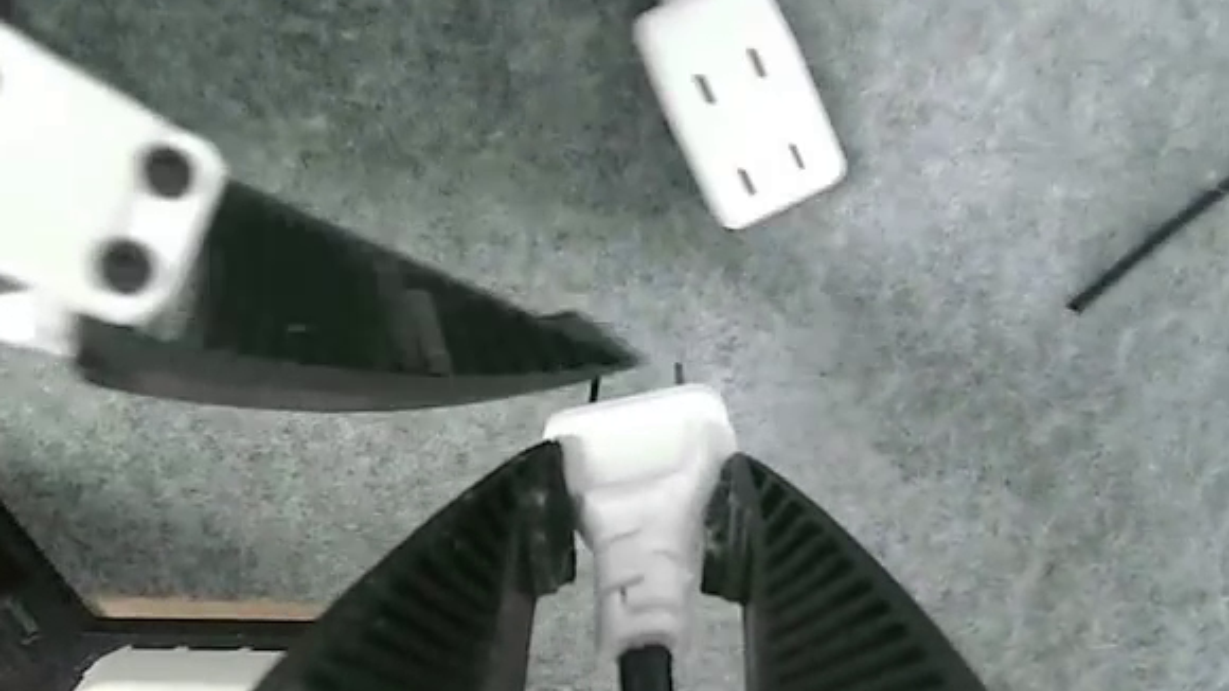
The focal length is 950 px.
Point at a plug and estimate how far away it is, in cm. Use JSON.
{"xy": [636, 444], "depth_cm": 11.6}
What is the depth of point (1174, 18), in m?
0.220
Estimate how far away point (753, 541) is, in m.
0.108
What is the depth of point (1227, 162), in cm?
23.2
